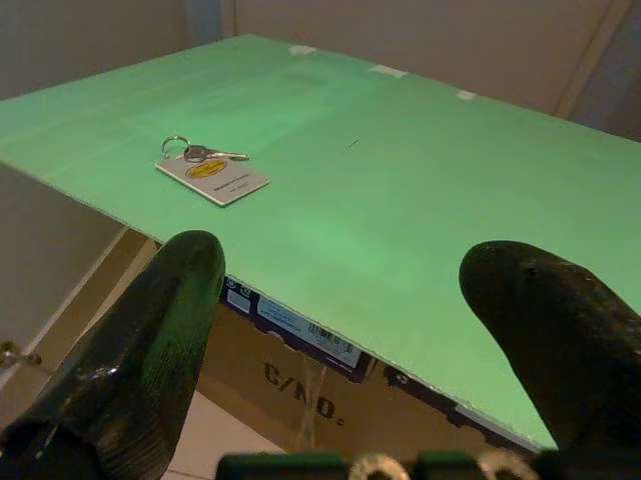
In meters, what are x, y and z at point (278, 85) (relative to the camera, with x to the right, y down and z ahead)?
(-0.050, -0.183, 0.494)

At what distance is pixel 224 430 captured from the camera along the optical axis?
70.6 centimetres

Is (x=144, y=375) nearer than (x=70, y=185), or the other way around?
(x=144, y=375)

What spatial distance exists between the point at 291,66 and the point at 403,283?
399 mm

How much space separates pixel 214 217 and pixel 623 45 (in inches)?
39.71

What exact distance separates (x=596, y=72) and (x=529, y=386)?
1.09 m

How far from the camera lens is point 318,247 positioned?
0.28 m

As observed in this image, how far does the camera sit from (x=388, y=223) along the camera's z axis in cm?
30.6

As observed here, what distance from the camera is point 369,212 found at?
31.4cm

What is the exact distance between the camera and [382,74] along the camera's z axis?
55.8cm

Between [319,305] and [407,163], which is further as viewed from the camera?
[407,163]

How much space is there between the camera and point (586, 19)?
0.85m

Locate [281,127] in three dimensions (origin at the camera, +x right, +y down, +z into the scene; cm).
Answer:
(-3.9, -10.9, 40.8)

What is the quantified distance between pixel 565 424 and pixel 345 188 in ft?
0.90

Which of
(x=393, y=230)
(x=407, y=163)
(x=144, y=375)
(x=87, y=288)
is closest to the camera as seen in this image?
(x=144, y=375)

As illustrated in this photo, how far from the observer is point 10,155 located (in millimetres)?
326

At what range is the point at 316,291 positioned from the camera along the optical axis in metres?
0.25

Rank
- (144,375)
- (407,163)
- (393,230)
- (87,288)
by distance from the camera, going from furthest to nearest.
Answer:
(87,288) → (407,163) → (393,230) → (144,375)

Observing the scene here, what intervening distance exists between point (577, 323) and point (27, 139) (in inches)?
16.52

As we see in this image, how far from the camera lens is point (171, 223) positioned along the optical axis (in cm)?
28.2

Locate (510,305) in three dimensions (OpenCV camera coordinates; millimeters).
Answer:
(40, 15, 84)

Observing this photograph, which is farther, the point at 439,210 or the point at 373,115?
the point at 373,115

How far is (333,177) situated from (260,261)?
118 mm
